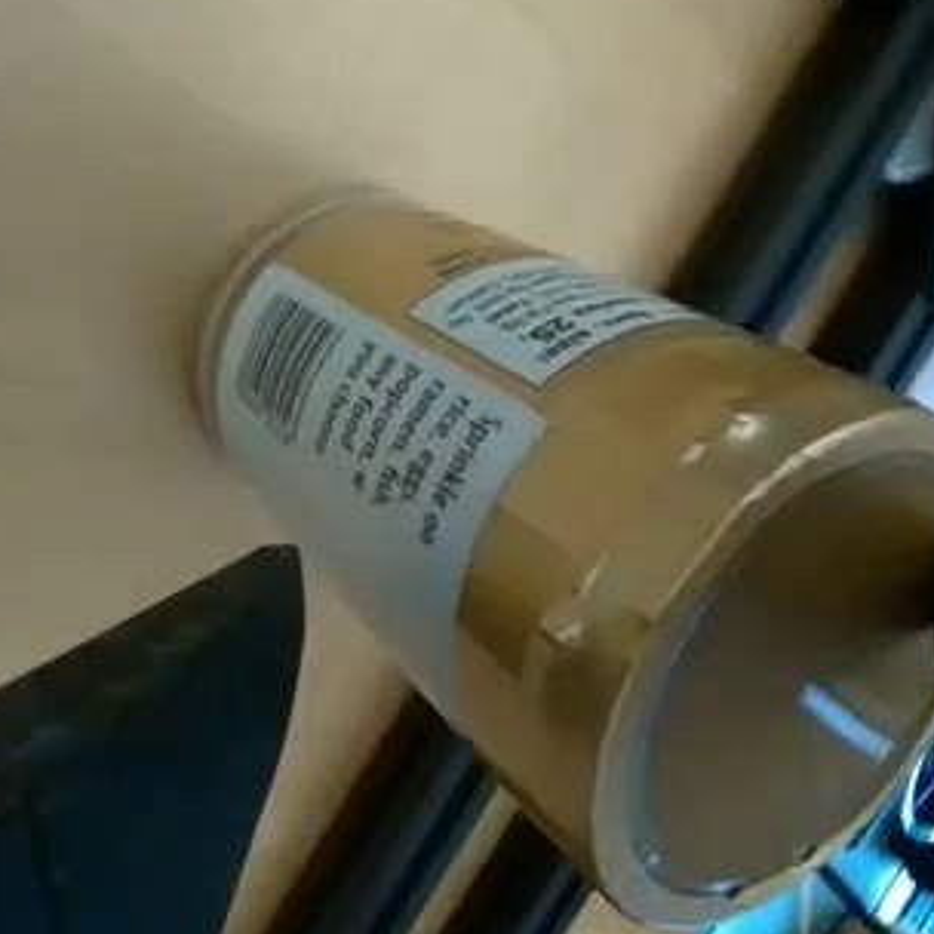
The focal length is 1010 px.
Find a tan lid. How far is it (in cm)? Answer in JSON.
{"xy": [554, 542], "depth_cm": 9.6}
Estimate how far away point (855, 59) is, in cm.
20.4
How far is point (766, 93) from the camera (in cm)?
20.2
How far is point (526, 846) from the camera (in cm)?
22.9
